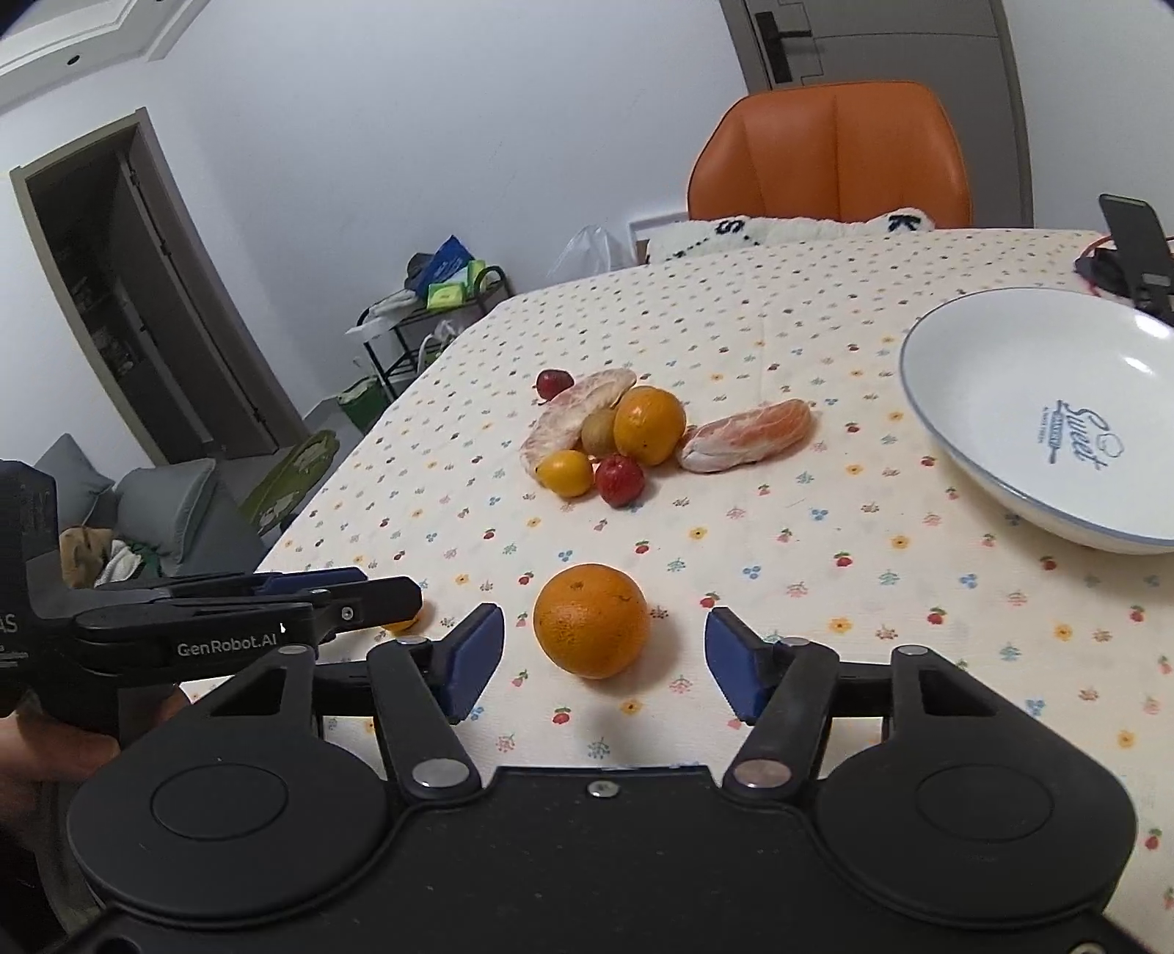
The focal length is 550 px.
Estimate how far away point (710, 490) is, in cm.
25.9
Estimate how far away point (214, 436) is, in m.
2.73
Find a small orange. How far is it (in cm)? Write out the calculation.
Pixel: (588, 614)
Opposite edges: (539, 594), (642, 646)
Apparent span = √((642 − 539)² + (646 − 594)²) = 115 px
Actual span ≈ 4.1 cm
Distance = focal length × actual span ÷ apparent span = 550 × 4.1 ÷ 115 = 19.6 cm
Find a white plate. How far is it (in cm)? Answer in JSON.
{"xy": [1045, 392], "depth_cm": 21.9}
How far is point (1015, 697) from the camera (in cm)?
13.1
